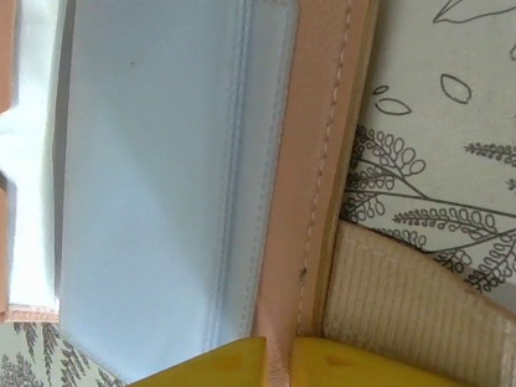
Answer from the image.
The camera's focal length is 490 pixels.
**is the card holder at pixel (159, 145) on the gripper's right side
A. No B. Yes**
A. No

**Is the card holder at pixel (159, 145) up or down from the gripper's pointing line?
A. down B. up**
B. up

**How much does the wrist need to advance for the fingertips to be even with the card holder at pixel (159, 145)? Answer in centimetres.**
2.4 centimetres

